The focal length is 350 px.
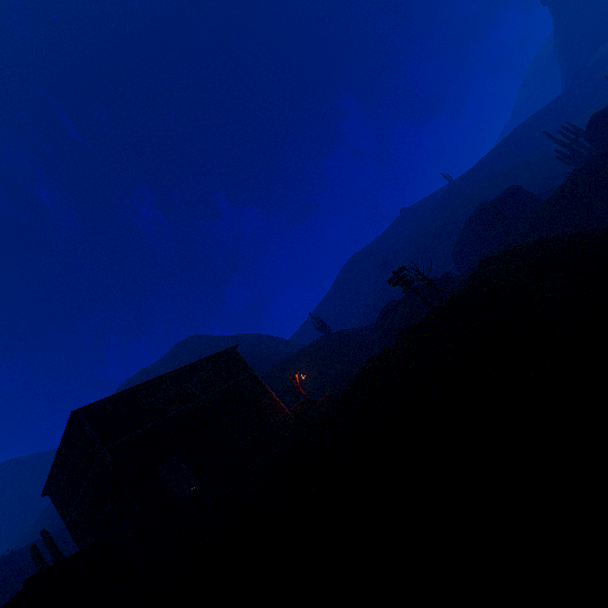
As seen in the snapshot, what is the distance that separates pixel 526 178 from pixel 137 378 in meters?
76.5

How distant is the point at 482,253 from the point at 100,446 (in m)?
44.6

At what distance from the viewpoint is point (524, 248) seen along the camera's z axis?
62.3ft

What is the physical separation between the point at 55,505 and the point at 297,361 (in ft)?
84.3

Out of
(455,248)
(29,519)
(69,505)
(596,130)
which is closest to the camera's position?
(69,505)

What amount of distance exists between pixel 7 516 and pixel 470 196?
117 metres

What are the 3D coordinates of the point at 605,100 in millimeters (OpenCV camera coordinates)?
(66724, -45099, 80480)

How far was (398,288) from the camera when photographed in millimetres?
71112

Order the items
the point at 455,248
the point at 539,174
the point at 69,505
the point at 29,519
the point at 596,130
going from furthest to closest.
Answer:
the point at 29,519, the point at 539,174, the point at 455,248, the point at 596,130, the point at 69,505

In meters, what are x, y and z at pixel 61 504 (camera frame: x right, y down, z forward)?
(-12.86, 10.63, 18.38)

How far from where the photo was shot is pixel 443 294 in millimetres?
33700

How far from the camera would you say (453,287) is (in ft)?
107

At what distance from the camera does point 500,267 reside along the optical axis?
1726 cm

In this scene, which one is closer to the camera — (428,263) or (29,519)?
(428,263)

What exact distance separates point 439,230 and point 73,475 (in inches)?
2582

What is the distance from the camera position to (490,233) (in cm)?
4325

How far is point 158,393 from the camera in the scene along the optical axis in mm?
18139

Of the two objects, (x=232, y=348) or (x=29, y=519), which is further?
(x=29, y=519)

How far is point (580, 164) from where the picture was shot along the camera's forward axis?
4550cm

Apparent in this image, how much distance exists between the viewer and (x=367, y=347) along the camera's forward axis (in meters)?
41.8

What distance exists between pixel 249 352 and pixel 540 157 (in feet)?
199

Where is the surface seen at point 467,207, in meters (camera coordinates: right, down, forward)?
(29.47, -17.29, 64.76)
